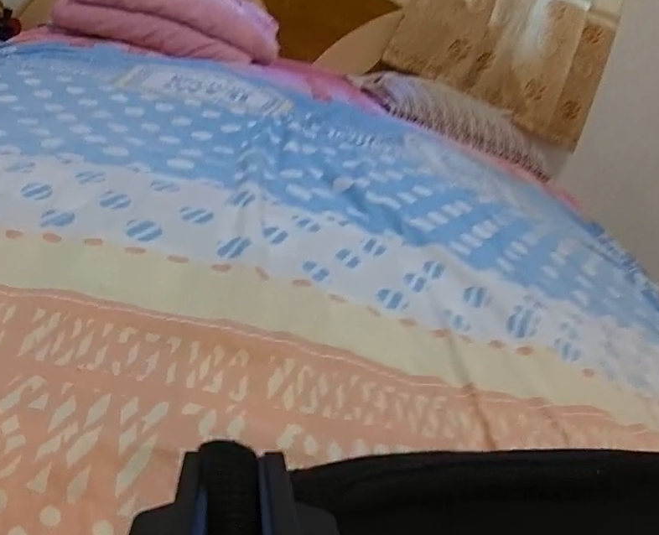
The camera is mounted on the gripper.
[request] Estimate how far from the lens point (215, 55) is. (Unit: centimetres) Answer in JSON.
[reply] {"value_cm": 118.3}
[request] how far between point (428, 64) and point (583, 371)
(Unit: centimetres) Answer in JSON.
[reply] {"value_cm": 143.0}
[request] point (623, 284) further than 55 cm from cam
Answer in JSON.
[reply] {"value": true}
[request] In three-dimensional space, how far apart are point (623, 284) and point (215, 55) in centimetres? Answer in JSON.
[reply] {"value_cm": 104.1}
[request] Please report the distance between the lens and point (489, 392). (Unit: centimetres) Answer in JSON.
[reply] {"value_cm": 37.9}
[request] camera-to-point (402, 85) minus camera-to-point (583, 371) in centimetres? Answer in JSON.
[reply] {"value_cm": 103.1}
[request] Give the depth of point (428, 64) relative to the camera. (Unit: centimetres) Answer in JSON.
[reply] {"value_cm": 165.8}
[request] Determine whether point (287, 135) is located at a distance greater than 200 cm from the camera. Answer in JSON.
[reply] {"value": false}
